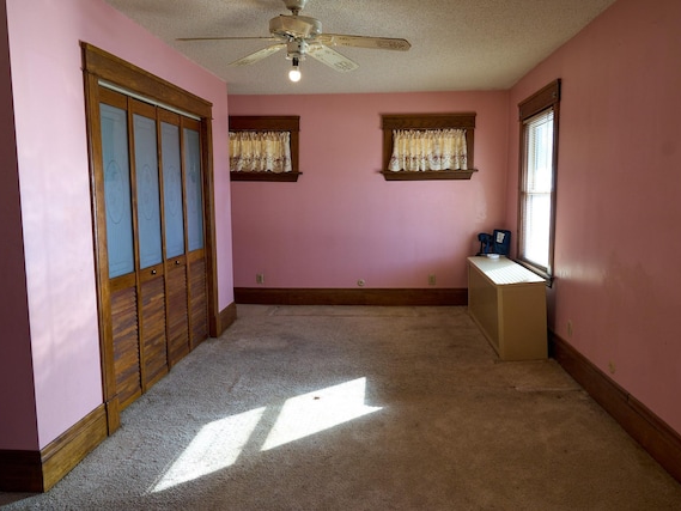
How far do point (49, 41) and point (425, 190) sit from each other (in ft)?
13.4

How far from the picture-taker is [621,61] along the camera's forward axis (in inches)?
115

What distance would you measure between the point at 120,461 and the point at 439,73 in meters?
4.05

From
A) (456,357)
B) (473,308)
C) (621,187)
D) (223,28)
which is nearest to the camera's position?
(621,187)

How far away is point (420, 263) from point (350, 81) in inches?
84.8

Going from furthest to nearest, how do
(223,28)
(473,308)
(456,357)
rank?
(473,308)
(456,357)
(223,28)

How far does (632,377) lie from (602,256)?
0.76 meters

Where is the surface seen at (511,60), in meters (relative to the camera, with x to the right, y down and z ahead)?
(1.44, -1.64, 4.28)

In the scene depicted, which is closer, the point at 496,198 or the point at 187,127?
the point at 187,127

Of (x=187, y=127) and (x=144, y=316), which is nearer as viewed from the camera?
(x=144, y=316)

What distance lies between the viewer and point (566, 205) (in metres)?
3.75

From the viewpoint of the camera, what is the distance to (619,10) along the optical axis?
293 centimetres

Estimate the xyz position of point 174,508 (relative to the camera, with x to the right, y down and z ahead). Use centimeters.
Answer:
(-71, 108, 220)

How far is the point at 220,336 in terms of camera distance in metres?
4.75

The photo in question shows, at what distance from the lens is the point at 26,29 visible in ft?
7.42

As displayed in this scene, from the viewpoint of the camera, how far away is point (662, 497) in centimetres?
219

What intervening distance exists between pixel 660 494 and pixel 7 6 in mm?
3459

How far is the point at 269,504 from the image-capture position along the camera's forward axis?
2218 mm

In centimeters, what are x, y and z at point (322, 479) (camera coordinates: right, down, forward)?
(-8, 105, 240)

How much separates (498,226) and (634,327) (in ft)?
10.2

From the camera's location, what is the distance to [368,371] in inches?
150

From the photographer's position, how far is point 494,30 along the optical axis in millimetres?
3477

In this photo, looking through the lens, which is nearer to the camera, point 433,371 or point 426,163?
point 433,371
